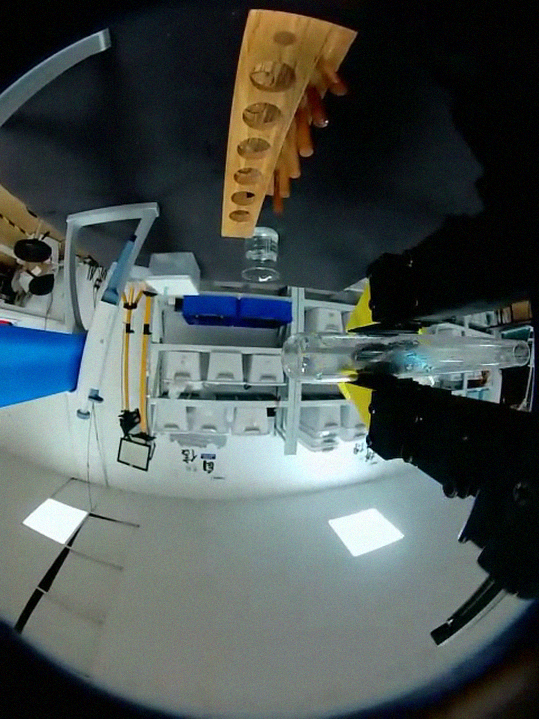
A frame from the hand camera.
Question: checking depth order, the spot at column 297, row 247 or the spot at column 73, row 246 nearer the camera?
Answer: That's the spot at column 73, row 246.

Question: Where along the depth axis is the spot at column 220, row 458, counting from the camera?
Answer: 8 ft from the camera.

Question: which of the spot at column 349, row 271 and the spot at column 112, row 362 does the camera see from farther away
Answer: It would be the spot at column 112, row 362.

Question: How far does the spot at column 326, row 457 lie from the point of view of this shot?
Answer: Close to 8 ft.

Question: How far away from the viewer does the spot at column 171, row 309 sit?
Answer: It's roughly 7 ft from the lens.

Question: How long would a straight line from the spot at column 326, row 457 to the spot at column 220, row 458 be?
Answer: Estimated: 4 ft.

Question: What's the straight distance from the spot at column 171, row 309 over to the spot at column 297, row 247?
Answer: Looks like 7 ft.

